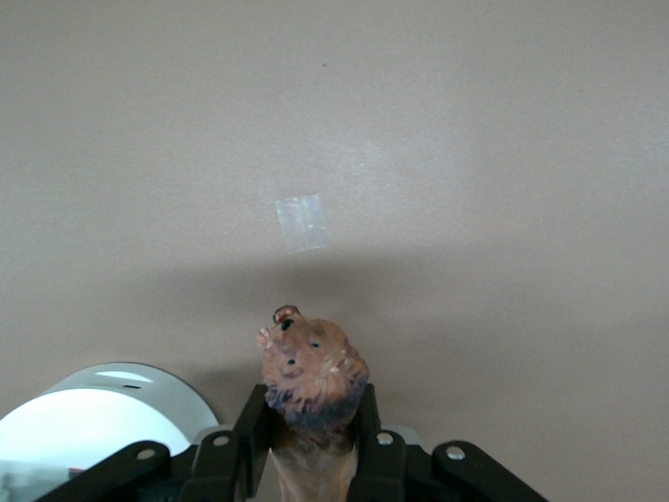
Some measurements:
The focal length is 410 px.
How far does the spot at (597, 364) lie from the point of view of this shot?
roughly 23.6 cm
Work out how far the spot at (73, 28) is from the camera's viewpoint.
roughly 21.0 cm
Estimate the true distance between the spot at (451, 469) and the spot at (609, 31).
roughly 24.5 cm
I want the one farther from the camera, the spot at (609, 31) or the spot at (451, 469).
the spot at (609, 31)
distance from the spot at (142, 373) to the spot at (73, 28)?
roughly 18.6 cm
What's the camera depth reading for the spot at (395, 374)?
roughly 23.2 cm
